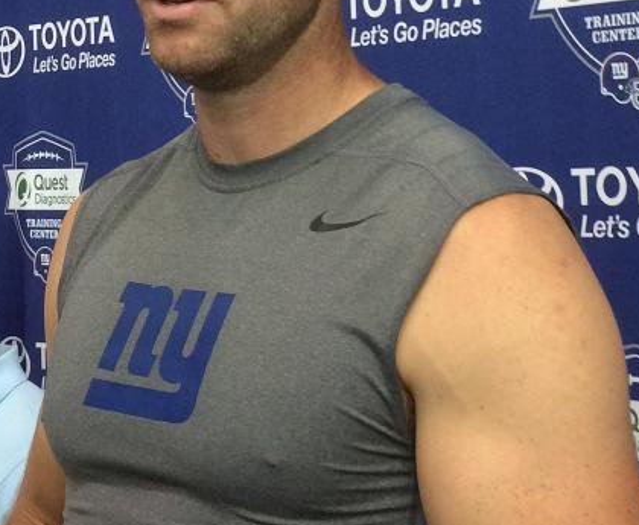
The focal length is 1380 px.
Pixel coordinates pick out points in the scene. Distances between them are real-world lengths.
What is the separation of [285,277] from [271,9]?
212 mm

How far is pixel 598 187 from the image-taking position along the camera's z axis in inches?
61.3

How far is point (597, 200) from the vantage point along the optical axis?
5.12ft

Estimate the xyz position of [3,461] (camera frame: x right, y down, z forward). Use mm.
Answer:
(-444, 280, 1925)

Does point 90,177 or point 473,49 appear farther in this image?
point 90,177

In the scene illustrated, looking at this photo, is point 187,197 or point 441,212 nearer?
point 441,212

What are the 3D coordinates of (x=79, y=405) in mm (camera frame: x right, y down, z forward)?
(-183, 109, 1049)

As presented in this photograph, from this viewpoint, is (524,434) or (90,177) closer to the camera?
(524,434)

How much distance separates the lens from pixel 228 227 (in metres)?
1.05

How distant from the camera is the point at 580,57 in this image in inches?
62.1

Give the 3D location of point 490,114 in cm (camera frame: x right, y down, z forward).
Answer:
(20, -17, 164)

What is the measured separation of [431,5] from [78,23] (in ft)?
2.24

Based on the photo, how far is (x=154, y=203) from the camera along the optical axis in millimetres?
1135

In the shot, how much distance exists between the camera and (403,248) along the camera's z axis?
0.92m

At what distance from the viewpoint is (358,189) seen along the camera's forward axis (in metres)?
0.99

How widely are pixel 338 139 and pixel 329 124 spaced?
0.02 metres

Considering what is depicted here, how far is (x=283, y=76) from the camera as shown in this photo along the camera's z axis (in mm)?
1065

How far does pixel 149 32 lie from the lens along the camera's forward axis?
1.06m

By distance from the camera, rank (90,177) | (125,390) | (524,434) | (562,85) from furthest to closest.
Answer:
(90,177), (562,85), (125,390), (524,434)

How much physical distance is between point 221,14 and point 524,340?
1.15ft

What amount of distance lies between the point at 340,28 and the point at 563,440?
40 centimetres

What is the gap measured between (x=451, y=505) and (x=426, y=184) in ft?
0.72

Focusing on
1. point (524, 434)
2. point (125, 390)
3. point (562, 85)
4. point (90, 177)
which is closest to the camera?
point (524, 434)
